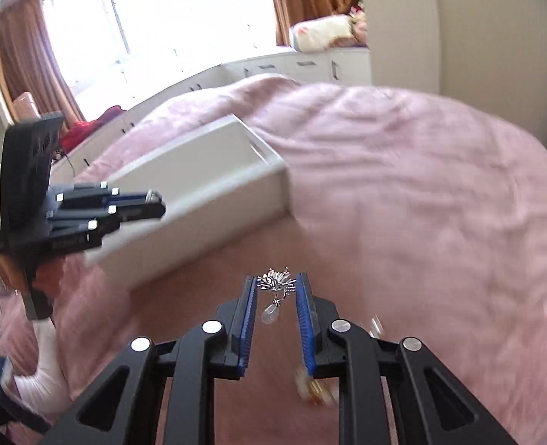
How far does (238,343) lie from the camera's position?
71mm

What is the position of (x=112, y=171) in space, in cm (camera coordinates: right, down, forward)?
(-57.3, -18.1, 68.2)

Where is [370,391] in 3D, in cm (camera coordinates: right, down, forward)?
(2.5, 4.4, 4.5)

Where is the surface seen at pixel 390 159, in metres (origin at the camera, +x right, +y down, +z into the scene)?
(0.211, -0.113, 0.378)

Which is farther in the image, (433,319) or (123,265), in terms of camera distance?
(123,265)

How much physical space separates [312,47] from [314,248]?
160.1 cm

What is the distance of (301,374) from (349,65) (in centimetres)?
168.8

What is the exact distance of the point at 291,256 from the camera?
0.300 metres

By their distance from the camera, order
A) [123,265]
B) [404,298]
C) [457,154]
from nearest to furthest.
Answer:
[404,298], [123,265], [457,154]

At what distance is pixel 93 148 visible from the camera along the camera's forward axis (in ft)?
3.948

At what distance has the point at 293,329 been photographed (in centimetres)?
23.8

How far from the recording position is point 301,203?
0.359 meters

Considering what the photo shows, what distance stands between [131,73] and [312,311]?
2.618 meters

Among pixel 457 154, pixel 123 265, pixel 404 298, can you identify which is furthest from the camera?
pixel 457 154

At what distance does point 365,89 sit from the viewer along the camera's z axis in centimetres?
66.7

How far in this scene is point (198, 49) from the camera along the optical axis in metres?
2.165

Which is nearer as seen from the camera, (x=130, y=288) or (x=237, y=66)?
(x=130, y=288)

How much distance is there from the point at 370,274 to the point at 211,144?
12.95 inches

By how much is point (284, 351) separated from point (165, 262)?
202 mm

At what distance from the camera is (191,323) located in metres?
0.262

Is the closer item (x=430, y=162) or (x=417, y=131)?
(x=430, y=162)

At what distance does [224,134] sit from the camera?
1.282 feet

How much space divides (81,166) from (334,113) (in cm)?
157.8
